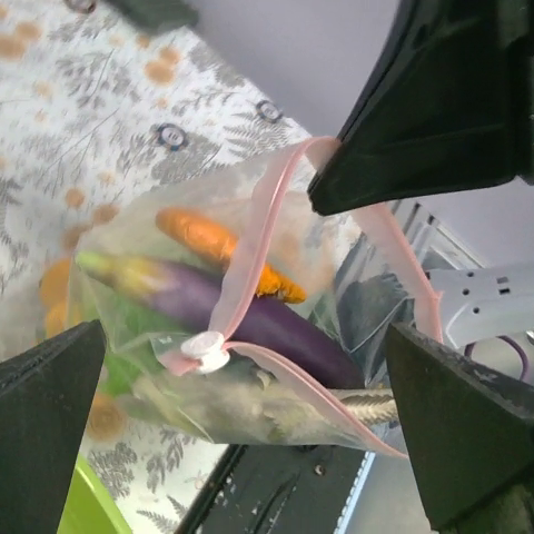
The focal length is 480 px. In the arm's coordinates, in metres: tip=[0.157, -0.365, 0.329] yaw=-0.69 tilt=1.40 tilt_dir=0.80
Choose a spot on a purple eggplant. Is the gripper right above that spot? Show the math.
Purple eggplant: at (169, 286)
Spot straight below the gripper: (86, 459)
Error right in the image ≈ -0.005 m (measured in the arm's xy plane; from this camera angle, the point appears right of the landing spot)
Error up in the image ≈ 0.049 m
Image right, in the arm's axes = (cos(yaw), sin(yaw)) = (cos(-0.69), sin(-0.69)) = (0.771, -0.637)
Image up, in the arm's axes = (-sin(yaw), cos(yaw)) = (0.637, 0.771)
Move = error right · image right + error up · image up = -0.005 · (0.771, -0.637) + 0.049 · (0.637, 0.771) = (0.027, 0.041) m
New position = tip + move = (0.157, -0.365) + (0.027, 0.041) = (0.184, -0.324) m
Distance to move = √(0.027² + 0.041²) = 0.049 m
Lined up (within 0.02 m)? 0.049 ≥ 0.02, so no
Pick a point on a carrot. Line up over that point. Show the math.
Carrot: at (209, 239)
Spot straight below the gripper: (86, 459)
Error right in the image ≈ 0.008 m
Error up in the image ≈ 0.067 m
Image right, in the arm's axes = (cos(yaw), sin(yaw)) = (cos(-0.69), sin(-0.69)) = (0.771, -0.637)
Image up, in the arm's axes = (-sin(yaw), cos(yaw)) = (0.637, 0.771)
Move = error right · image right + error up · image up = 0.008 · (0.771, -0.637) + 0.067 · (0.637, 0.771) = (0.049, 0.047) m
New position = tip + move = (0.157, -0.365) + (0.049, 0.047) = (0.206, -0.318) m
Distance to move = √(0.049² + 0.047²) = 0.068 m
Lined up before moving (within 0.02 m)? 0.068 ≥ 0.02, so no
